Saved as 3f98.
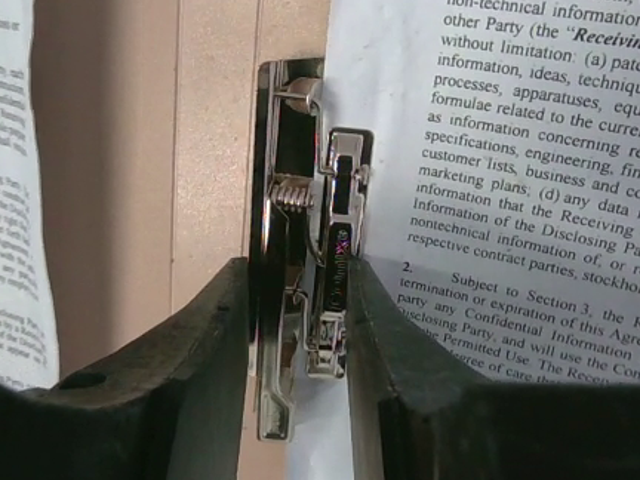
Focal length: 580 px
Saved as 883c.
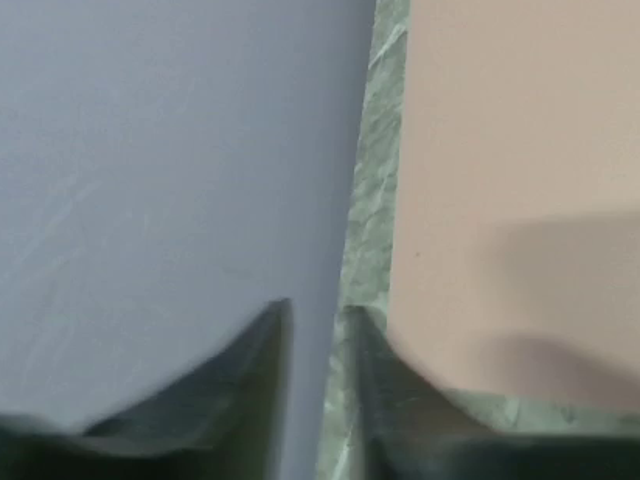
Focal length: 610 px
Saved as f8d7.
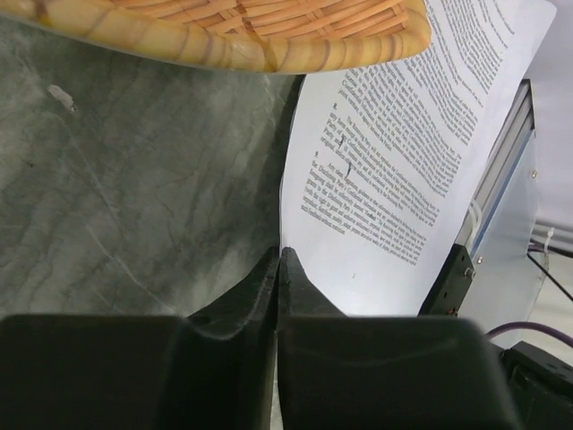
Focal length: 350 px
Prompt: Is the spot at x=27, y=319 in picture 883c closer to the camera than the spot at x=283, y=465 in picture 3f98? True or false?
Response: False.

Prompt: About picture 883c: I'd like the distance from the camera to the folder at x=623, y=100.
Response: 174mm.

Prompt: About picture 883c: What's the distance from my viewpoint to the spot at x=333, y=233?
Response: 335mm.

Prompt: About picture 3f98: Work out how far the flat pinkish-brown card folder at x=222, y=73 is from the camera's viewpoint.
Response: 145mm.

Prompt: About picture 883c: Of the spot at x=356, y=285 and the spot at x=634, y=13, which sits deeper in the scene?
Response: The spot at x=356, y=285.

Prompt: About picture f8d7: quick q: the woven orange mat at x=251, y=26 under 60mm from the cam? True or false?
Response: False.

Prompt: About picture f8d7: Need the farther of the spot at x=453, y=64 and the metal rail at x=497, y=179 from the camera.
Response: The metal rail at x=497, y=179.

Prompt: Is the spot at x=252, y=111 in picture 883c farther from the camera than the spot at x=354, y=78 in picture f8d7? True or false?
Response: True.

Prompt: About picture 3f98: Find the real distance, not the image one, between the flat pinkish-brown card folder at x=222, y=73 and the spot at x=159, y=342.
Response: 79mm.

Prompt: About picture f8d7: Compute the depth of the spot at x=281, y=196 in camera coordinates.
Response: 169mm.

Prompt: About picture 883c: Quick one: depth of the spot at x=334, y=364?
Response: 287mm.

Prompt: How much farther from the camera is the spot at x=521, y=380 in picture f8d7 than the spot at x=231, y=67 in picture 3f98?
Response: 92mm.

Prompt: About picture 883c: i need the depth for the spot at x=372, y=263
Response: 275mm.

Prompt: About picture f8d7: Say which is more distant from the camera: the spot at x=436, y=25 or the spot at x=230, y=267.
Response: The spot at x=436, y=25.

